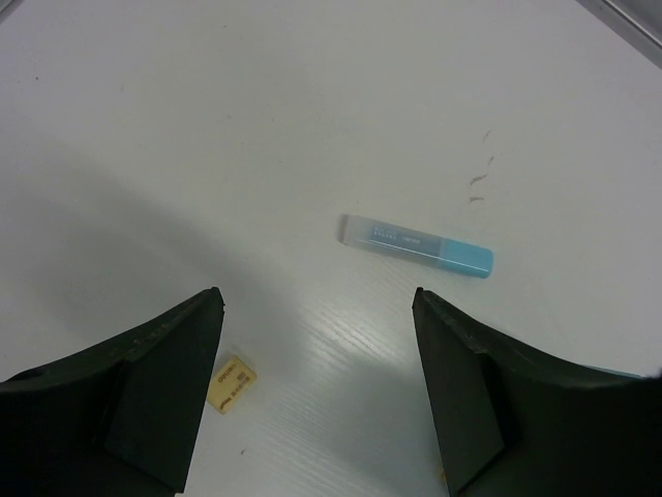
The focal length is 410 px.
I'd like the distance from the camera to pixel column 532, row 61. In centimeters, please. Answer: Around 36.3 centimeters.
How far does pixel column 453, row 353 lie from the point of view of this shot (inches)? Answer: Somewhere near 4.0 inches.
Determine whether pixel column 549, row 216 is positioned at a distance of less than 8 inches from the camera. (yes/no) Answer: No.
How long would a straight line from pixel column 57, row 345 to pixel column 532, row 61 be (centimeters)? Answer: It comes to 43.8 centimeters.
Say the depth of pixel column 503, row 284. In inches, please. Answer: Roughly 12.9 inches.
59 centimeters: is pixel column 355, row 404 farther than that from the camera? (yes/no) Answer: No.
